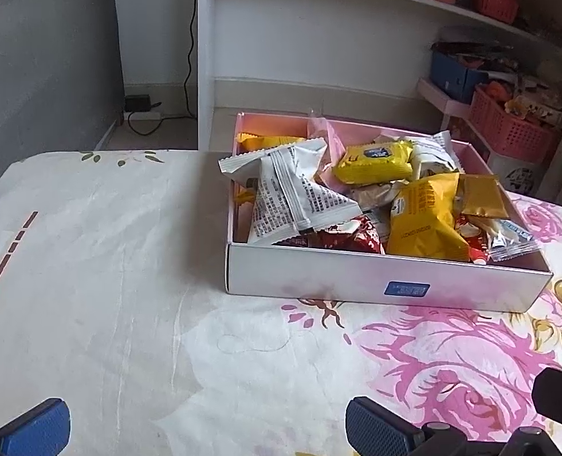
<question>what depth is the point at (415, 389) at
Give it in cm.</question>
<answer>24.6 centimetres.</answer>
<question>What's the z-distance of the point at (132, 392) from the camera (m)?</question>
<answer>0.219 metres.</answer>
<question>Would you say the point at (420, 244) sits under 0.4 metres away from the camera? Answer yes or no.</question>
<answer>Yes.</answer>
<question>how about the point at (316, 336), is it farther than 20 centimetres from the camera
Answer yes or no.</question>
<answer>Yes.</answer>
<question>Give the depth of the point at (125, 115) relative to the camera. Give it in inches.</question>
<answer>43.3 inches.</answer>
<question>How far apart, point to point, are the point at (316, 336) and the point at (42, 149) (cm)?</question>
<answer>57.9 centimetres.</answer>
